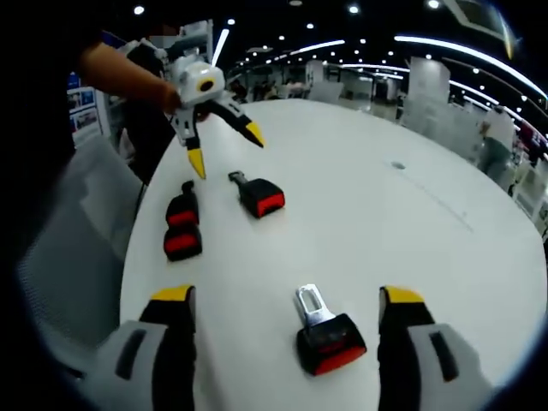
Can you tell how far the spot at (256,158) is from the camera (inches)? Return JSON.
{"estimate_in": 16.7}
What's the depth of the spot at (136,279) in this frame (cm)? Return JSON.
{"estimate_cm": 17.3}
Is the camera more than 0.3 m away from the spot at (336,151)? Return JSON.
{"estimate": true}
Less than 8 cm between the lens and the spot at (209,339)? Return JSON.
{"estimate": false}
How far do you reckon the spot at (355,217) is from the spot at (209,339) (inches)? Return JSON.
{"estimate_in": 9.6}
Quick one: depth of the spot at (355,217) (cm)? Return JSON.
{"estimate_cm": 25.0}
